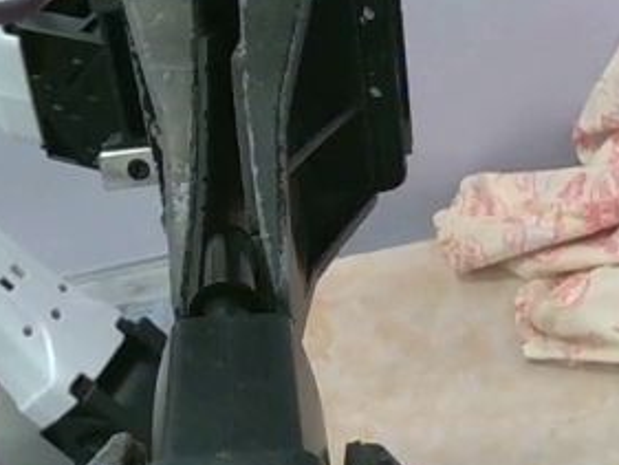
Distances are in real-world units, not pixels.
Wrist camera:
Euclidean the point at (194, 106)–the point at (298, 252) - 35mm
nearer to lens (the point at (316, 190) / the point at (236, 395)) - the point at (236, 395)
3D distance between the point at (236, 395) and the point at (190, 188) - 66mm
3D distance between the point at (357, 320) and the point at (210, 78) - 549mm
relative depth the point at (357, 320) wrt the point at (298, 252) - 531mm
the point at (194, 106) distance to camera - 182mm
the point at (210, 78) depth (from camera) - 186mm
